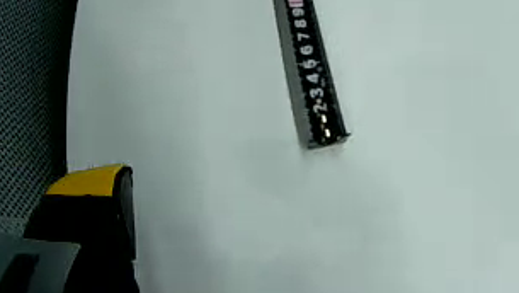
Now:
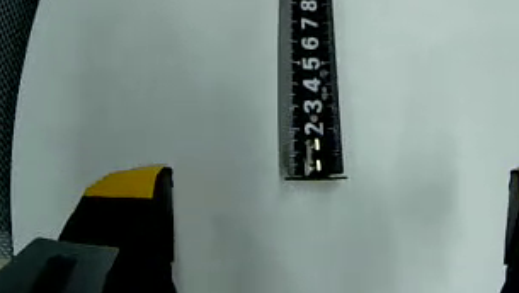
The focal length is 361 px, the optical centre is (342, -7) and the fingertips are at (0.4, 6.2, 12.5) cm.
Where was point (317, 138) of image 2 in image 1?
[324, 114]
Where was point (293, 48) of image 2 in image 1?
[296, 55]
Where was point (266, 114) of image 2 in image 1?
[282, 109]
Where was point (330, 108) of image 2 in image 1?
[329, 91]
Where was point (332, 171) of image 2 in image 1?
[339, 134]
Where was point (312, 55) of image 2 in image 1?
[309, 58]
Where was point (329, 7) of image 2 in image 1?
[316, 24]
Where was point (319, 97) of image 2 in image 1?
[319, 86]
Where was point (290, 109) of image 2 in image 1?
[301, 98]
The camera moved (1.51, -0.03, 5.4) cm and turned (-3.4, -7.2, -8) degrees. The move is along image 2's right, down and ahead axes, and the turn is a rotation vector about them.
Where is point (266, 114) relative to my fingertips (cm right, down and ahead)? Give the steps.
In image 1: (282, 109)
Lens distortion: small
With the camera's turn undone = (282, 109) rotated by (3.4, 7.2, 8) degrees = (315, 78)
Shift in x = 315 - 266 = 49 px
Pixels from centre = 315 - 342 = -27 px
Depth = (focal length * move right - pixels from centre * move ahead) / shift = (361 * 1.51 - (-27) * 5.4) / 49 = (545.11 - (-145.8)) / 49 = 690.91 / 49 = 14.1 cm
Right of the camera: about -3.1 cm
Down from the camera: about 5.0 cm
From the fingertips = (right, down, depth) - fingertips = (-3.1, 5.0, 14.1) - (0.4, 6.2, 12.5) = (-3.5, -1.2, 1.6) cm
Between the fingers? no
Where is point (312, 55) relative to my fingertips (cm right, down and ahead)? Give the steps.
In image 1: (309, 58)
Lens distortion: small
With the camera's turn undone = (309, 58) rotated by (3.4, 7.2, 8) degrees = (347, 34)
Shift in x = 347 - 312 = 35 px
Pixels from centre = 347 - 342 = 5 px
Depth = (focal length * move right - pixels from centre * move ahead) / shift = (361 * 1.51 - 5 * 5.4) / 35 = (545.11 - 27) / 35 = 518.11 / 35 = 14.8 cm
Right of the camera = (x - centre x) * depth / focal length = (312 - 342) * 14.8 / 361 = -1.2 cm
Down from the camera = (y - centre y) * depth / focal length = (55 - (-7)) * 14.8 / 361 = 2.5 cm
From the fingertips = (right, down, depth) - fingertips = (-1.2, 2.5, 14.8) - (0.4, 6.2, 12.5) = (-1.6, -3.7, 2.3) cm
Between the fingers? no
